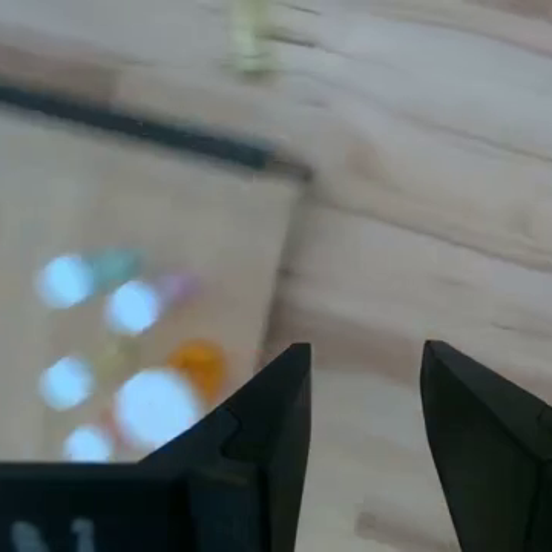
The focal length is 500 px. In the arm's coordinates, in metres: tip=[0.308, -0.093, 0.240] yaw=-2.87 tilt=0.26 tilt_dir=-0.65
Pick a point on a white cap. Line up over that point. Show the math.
White cap: at (155, 405)
Where the gripper would land: (389, 251)
Error right in the image ~ -0.122 m
Error up in the image ~ -0.077 m
Image right, in the arm's axes = (cos(yaw), sin(yaw)) = (cos(-2.87), sin(-2.87)) = (-0.963, -0.268)
Image up, in the arm's axes = (-sin(yaw), cos(yaw)) = (0.268, -0.963)
Move = error right * image right + error up * image up = -0.122 * (-0.963, -0.268) + (-0.077) * (0.268, -0.963) = (0.097, 0.107) m
Target = tip + move = (0.308, -0.093) + (0.097, 0.107) = (0.405, 0.014) m
Length of the move = sqrt(0.097**2 + 0.107**2) = 0.144 m
Already lined up (within 0.02 m)? 0.144 >= 0.02, so no
